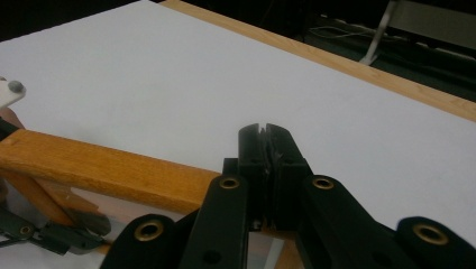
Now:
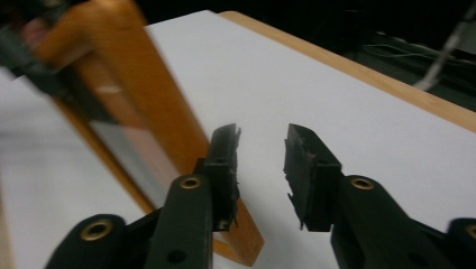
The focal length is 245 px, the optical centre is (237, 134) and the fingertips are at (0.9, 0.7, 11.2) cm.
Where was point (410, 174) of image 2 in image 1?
[364, 147]
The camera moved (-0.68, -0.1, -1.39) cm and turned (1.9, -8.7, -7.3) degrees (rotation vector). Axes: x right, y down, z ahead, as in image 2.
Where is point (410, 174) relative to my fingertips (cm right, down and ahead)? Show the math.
Same point in image 1: (364, 147)
Lens distortion: small
Corrected for the turn = (364, 147) rotated by (-1.9, 8.7, 7.3) degrees = (413, 177)
Disparity in x = 413 - 410 = 3 px, too small to triangulate
Depth by eye ~ 27.9 cm
Right of the camera ~ 19.9 cm
Down from the camera ~ 4.6 cm
From the fingertips = (right, down, depth) - fingertips = (19.9, 4.6, 27.9) - (0.9, 0.7, 11.2) = (19.0, 3.9, 16.7) cm
Would closing now pinch that exact spot? no
